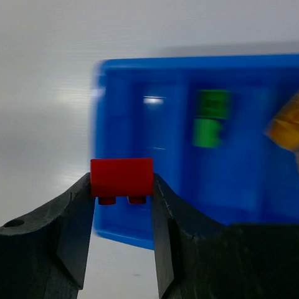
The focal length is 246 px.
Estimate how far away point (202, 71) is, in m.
0.235
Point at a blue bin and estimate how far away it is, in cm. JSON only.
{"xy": [119, 227], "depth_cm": 28.5}
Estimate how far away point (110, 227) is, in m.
0.285
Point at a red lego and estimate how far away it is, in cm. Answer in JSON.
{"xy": [121, 177], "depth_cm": 12.7}
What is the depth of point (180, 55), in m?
0.310
